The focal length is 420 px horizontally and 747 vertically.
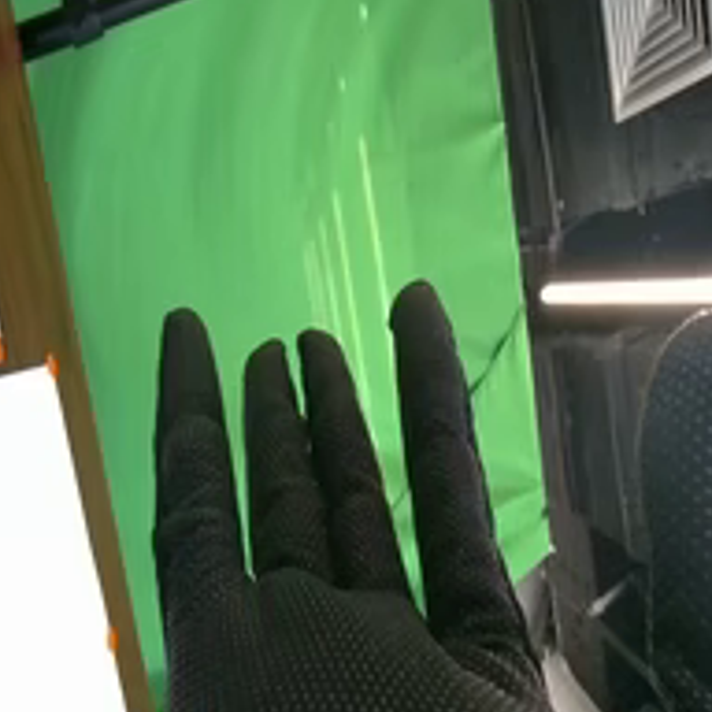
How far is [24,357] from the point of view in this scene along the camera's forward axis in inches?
12.95

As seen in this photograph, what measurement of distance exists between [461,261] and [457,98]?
31.5 centimetres

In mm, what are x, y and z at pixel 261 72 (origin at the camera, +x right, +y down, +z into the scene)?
(-294, -495, 1290)

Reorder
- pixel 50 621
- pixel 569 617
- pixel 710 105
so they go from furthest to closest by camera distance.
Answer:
pixel 569 617 → pixel 710 105 → pixel 50 621

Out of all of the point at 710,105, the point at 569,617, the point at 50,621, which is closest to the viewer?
the point at 50,621

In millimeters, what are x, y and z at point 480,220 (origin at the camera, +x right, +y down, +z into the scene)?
(439, -270, 1496)

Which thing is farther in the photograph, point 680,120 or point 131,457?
point 680,120

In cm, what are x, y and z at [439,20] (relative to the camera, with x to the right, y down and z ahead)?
(28.1, -63.8, 141.9)

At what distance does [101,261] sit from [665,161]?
225.0 cm

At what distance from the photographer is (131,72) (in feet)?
3.81

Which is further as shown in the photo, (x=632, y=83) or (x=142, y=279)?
(x=632, y=83)

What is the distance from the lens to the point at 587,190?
89.28 inches

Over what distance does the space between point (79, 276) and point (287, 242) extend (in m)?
0.61

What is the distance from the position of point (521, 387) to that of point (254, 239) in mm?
983

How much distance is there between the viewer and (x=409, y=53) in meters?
1.41

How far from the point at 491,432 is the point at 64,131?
4.689 feet

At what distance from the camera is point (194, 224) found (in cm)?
127.5

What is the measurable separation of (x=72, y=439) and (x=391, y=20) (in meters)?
1.27

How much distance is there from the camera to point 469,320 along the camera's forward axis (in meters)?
1.51

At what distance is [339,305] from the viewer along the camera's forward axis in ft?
4.66

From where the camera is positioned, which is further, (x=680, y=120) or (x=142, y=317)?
(x=680, y=120)

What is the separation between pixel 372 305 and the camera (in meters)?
1.44

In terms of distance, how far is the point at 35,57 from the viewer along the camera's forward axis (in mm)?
431
